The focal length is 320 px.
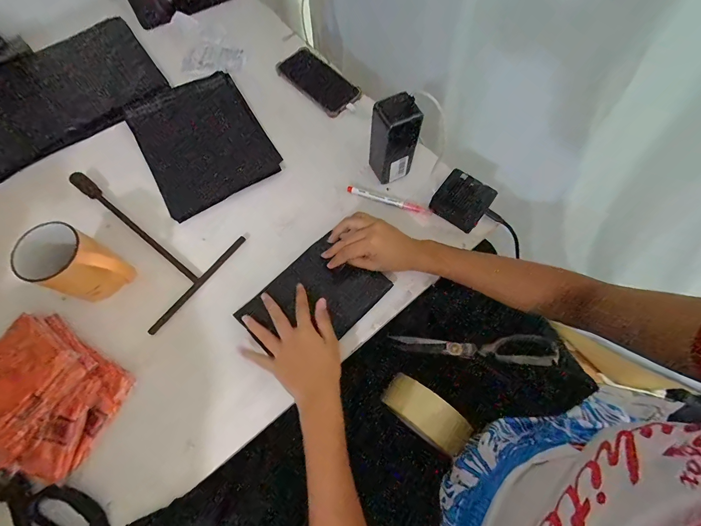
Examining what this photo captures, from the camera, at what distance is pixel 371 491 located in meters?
0.447

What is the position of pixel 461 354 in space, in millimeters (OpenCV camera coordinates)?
(170, 140, 495)

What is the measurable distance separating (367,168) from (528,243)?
51.6 centimetres

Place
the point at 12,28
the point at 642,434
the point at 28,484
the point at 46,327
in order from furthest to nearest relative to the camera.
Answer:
the point at 12,28, the point at 46,327, the point at 28,484, the point at 642,434

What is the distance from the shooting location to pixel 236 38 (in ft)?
2.180

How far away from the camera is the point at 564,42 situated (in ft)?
1.735

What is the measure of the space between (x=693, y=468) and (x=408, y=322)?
1.210ft

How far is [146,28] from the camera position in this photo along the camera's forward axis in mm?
688

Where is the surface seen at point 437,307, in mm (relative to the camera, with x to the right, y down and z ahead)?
(142, 72, 528)

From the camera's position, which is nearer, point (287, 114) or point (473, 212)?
point (473, 212)

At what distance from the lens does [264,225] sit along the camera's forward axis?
50.5cm

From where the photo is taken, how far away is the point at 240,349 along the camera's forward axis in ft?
1.375

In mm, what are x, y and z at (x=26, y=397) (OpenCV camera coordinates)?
(-378, 157, 378)

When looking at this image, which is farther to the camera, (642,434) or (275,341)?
(275,341)

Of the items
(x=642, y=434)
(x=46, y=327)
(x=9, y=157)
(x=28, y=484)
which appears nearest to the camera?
(x=642, y=434)

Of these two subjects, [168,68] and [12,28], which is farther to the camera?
[12,28]

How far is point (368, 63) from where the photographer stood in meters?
0.975

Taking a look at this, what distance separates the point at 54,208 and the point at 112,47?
344 millimetres

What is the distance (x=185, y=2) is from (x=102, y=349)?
703 mm

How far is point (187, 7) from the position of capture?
26.82 inches

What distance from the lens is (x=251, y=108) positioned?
0.596 metres

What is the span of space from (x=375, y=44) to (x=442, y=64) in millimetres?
242

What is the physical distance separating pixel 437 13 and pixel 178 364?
32.03 inches
